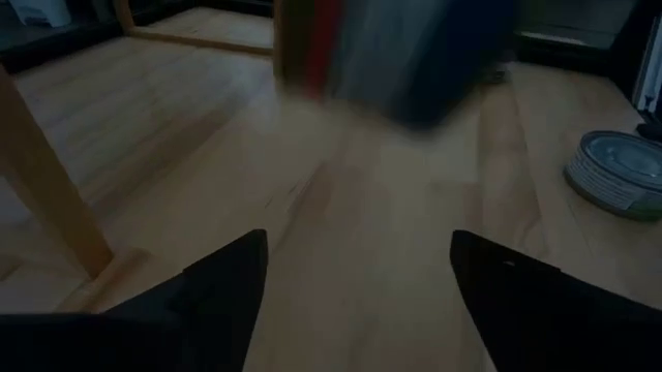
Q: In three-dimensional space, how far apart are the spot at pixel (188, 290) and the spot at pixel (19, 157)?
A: About 13.7 cm
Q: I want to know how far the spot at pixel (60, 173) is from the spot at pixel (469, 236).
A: About 18.6 cm
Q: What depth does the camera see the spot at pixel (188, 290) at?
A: About 6.5 cm
